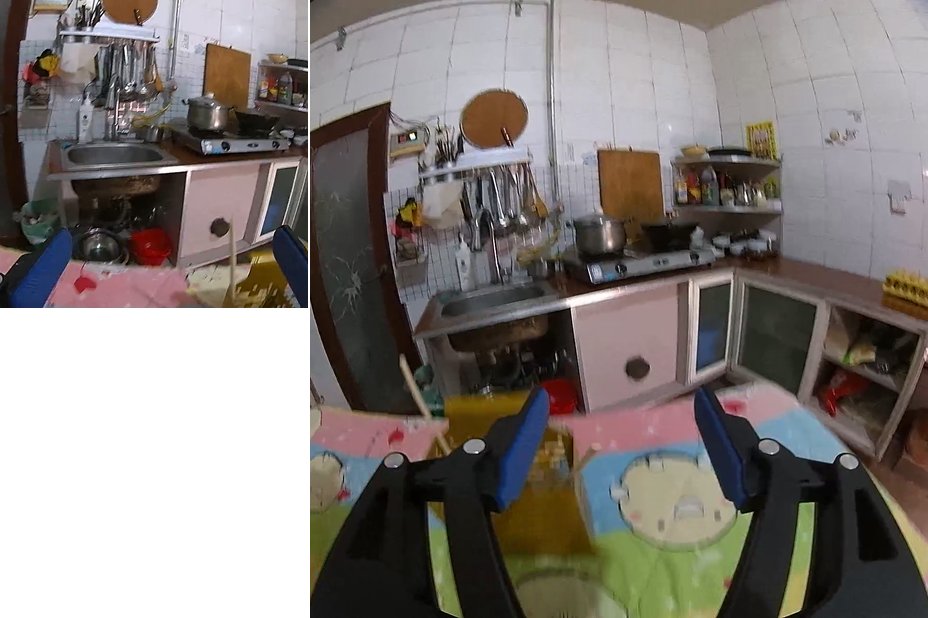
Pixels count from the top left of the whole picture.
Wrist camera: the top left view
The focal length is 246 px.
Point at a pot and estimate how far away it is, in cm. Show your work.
Pixel: (206, 113)
Edges: (188, 110), (228, 113)
Apparent size = sqrt((228 - 188)^2 + (113 - 110)^2) = 40 px
Physical size: about 22.4 cm
Depth = focal length * physical size / apparent size = 246 * 22.4 / 40 = 137.8 cm
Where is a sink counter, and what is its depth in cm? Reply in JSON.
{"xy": [116, 156], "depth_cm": 117.0}
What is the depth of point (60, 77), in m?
1.254
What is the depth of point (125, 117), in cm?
146.0
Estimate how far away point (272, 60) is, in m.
1.766
